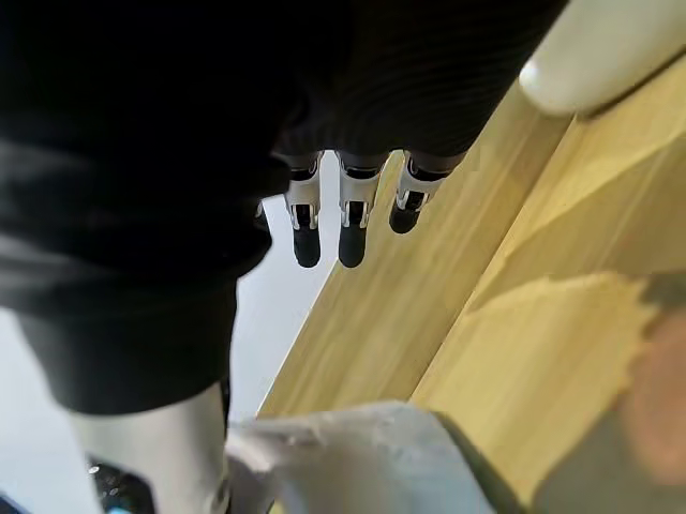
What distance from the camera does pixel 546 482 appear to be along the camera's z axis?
84mm

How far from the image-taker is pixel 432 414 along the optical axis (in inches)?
5.90

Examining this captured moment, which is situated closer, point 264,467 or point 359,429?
point 264,467

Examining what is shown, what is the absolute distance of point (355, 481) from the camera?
0.103 meters

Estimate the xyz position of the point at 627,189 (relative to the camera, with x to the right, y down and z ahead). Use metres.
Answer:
(0.103, -0.028, 0.112)

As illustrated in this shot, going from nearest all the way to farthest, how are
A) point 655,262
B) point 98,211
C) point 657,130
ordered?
1. point 98,211
2. point 655,262
3. point 657,130

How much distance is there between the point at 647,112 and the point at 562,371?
0.106 meters

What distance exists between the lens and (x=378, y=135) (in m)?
0.071

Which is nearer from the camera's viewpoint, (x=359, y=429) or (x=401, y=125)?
(x=401, y=125)

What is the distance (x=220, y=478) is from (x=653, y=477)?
8.7 centimetres

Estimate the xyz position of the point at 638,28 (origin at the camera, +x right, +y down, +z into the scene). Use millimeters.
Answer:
(122, -97, 125)

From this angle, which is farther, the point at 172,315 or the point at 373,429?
the point at 373,429

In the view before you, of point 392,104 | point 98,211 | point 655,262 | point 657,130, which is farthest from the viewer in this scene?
point 657,130

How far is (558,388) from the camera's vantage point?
0.095m

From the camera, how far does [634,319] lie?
85 mm

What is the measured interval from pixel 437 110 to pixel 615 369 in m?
0.079

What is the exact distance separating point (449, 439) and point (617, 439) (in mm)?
65

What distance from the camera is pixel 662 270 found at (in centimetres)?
8.4

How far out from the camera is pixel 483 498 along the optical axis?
0.319ft

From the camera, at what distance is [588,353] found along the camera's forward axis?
0.092m

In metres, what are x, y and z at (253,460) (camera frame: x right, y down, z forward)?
(-0.023, 0.054, 0.091)

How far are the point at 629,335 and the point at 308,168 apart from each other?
0.101 meters
